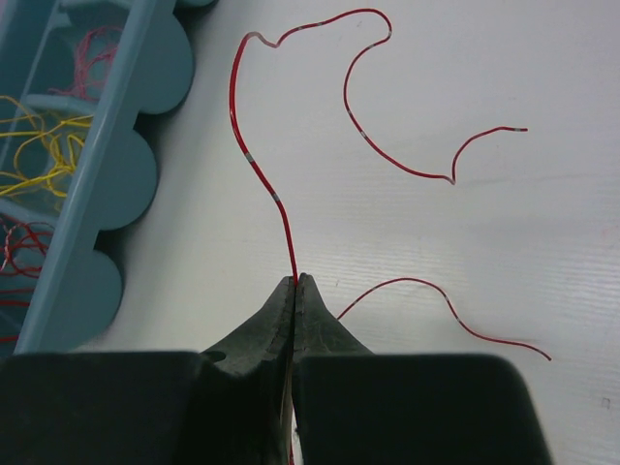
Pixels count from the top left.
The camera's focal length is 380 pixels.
Operator: For this image, determine the depth of point [292, 246]. Report lengths in cm. Leave out the unit.
Robot: 29.6
Operator: Do you have the table in sight?
Robot: yes
